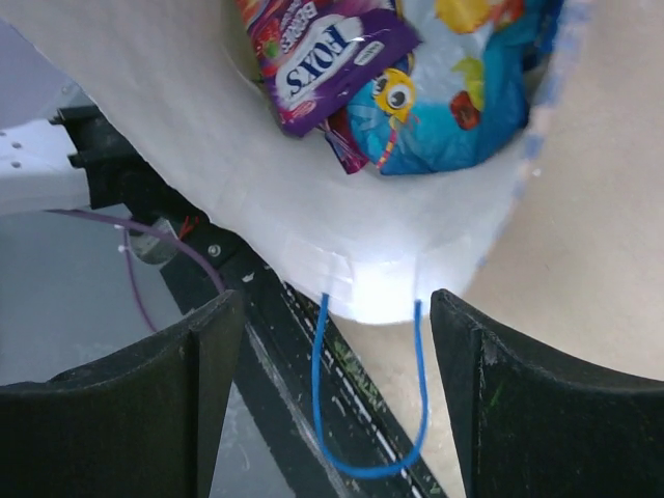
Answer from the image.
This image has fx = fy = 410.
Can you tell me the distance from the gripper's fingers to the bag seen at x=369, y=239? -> 0.169 meters.
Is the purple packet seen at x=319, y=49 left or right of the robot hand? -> Left.
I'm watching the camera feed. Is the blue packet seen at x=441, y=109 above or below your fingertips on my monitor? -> Above.
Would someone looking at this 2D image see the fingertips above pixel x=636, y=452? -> Yes.
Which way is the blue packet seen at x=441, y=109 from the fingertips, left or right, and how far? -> 0.080 meters to the right.
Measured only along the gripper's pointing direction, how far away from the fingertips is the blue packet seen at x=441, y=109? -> 0.202 meters.
